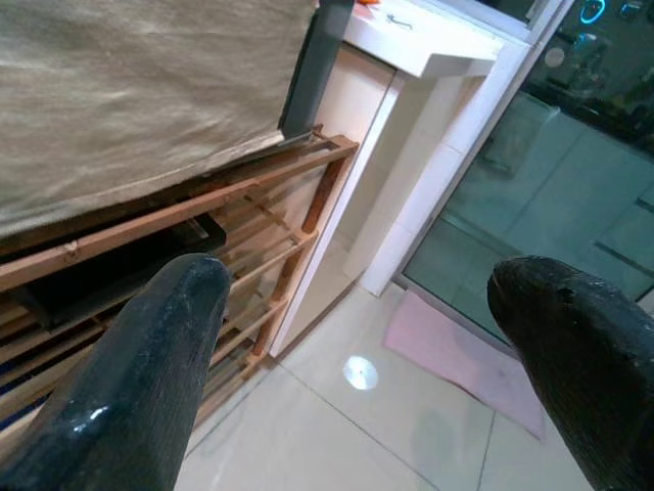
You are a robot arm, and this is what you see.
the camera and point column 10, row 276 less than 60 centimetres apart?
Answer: yes
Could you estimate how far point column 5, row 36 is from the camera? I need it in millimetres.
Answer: 193
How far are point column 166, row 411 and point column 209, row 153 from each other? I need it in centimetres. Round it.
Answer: 33
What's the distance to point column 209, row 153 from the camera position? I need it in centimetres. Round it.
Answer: 37
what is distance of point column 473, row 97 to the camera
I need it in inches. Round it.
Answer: 40
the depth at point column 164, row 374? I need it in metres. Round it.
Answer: 0.06
